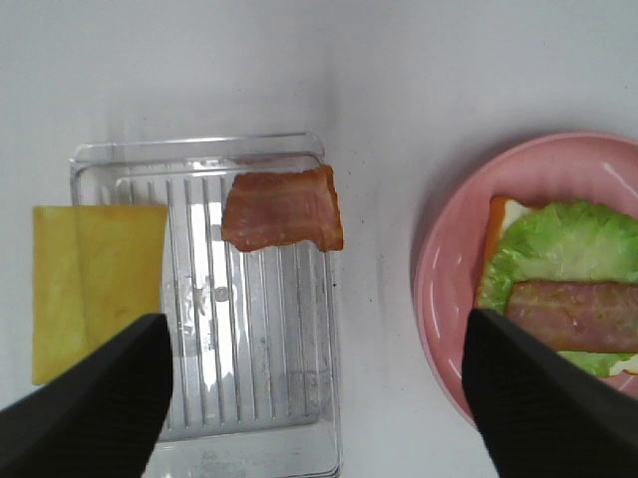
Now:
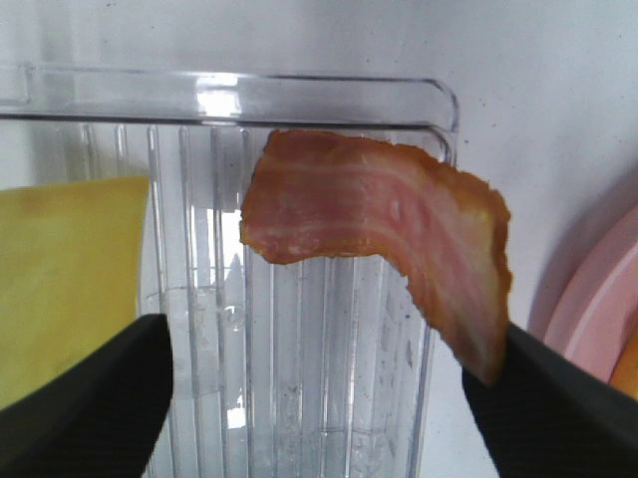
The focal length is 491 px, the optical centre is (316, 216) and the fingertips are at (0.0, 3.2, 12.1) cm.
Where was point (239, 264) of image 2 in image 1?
[223, 258]
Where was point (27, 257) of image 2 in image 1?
[104, 241]
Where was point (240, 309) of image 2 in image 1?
[225, 288]
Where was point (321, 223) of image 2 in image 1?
[269, 225]
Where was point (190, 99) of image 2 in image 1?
[189, 156]
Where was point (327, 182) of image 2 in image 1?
[270, 201]
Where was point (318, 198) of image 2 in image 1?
[266, 210]
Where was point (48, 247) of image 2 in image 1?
[113, 240]
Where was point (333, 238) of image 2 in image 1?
[277, 233]
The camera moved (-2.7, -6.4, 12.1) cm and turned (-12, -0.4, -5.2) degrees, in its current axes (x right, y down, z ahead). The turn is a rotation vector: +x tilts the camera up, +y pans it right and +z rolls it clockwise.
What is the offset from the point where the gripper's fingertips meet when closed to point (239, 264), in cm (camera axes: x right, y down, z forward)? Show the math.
Same point in image 1: (223, 258)
Lens distortion: small
Without the rotation = (223, 258) rotated by (12, 0.4, 5.2) degrees = (227, 146)
Parallax in y = 146 - 264 = -118 px
Pixels from centre = 146 - 216 = -70 px
Depth = (focal length * move down - pixels from centre * move ahead) / parallax = (491 * (-6.4) - (-70) * 12.1) / (-118) = (-3142.4 - (-847)) / (-118) = -2295.4 / (-118) = 19.5 cm
Right of the camera = (x - centre x) * depth / focal length = (239 - 316) * 19.5 / 491 = -3.1 cm
Down from the camera = (y - centre y) * depth / focal length = (264 - 216) * 19.5 / 491 = 1.9 cm
Offset = (right, down, depth) - fingertips = (-3.1, 1.9, 19.5) - (0.0, 3.2, 12.1) = (-3.1, -1.3, 7.4) cm
Between the fingers? no
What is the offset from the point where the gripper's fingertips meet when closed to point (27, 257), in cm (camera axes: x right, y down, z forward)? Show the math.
Same point in image 1: (104, 241)
Lens distortion: small
Without the rotation = (104, 241) rotated by (12, 0.4, 5.2) degrees = (108, 118)
Parallax in y = 118 - 257 = -139 px
Pixels from centre = 118 - 216 = -98 px
Depth = (focal length * move down - pixels from centre * move ahead) / parallax = (491 * (-6.4) - (-98) * 12.1) / (-139) = (-3142.4 - (-1185.8)) / (-139) = -1956.6 / (-139) = 14.1 cm
Right of the camera = (x - centre x) * depth / focal length = (27 - 316) * 14.1 / 491 = -8.3 cm
Down from the camera = (y - centre y) * depth / focal length = (257 - 216) * 14.1 / 491 = 1.2 cm
Offset = (right, down, depth) - fingertips = (-8.3, 1.2, 14.1) - (0.0, 3.2, 12.1) = (-8.3, -2.0, 2.0) cm
Between the fingers? no
